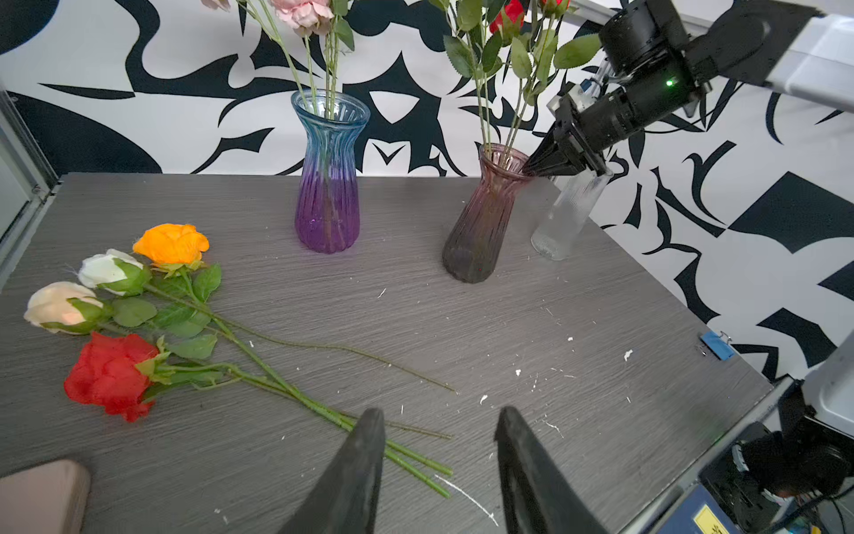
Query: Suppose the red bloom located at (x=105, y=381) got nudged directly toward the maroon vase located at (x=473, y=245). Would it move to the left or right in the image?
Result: right
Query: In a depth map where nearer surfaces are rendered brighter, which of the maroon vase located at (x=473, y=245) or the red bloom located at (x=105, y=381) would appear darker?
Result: the maroon vase
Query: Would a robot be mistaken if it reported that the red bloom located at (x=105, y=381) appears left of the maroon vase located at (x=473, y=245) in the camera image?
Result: no
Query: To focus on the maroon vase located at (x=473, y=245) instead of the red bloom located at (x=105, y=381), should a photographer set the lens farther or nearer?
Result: farther
